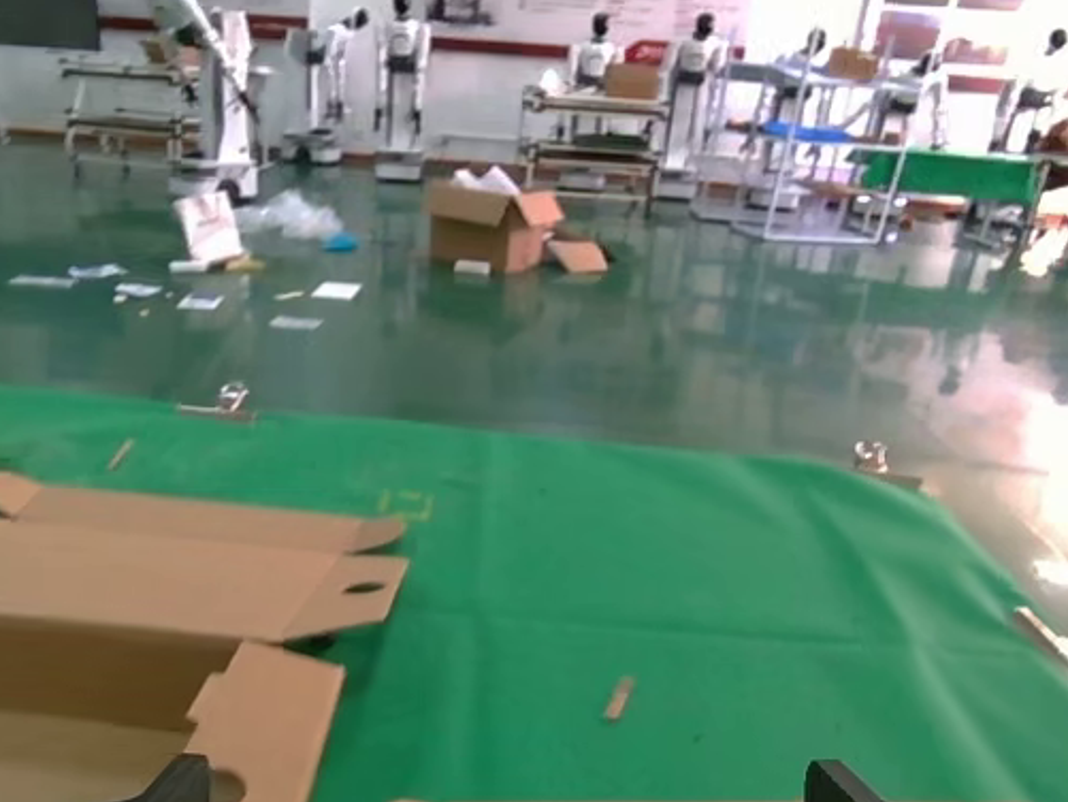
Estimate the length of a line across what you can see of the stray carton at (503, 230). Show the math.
Real size ≈ 56.6 cm
Edge pixels: (432, 223), (544, 235)
Size in the image = sqrt((544 - 432)^2 + (235 - 223)^2) = 113 px
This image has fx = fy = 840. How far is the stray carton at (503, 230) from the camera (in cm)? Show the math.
Distance = focal length * real size / size in the image = 840 * 56.6 / 113 = 420.7 cm
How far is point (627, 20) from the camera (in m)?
5.596
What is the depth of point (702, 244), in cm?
497.0
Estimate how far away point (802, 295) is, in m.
4.213
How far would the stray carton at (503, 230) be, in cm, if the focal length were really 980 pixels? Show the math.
Distance = focal length * real size / size in the image = 980 * 56.6 / 113 = 490.9 cm
